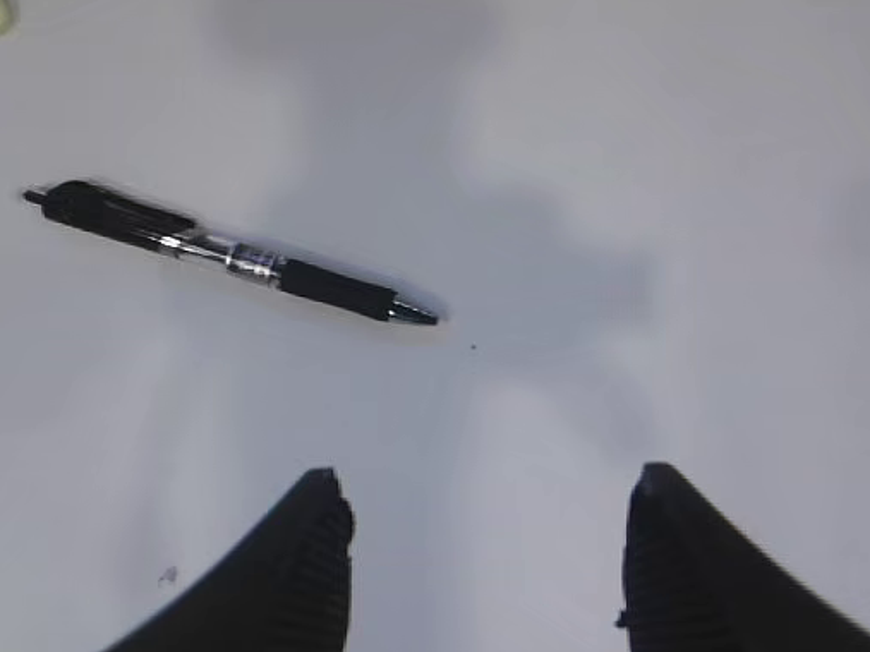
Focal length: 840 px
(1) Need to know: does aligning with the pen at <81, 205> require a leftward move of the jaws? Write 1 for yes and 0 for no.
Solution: 1
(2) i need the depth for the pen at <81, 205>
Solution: 28.8 centimeters
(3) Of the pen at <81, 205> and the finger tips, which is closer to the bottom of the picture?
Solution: the finger tips
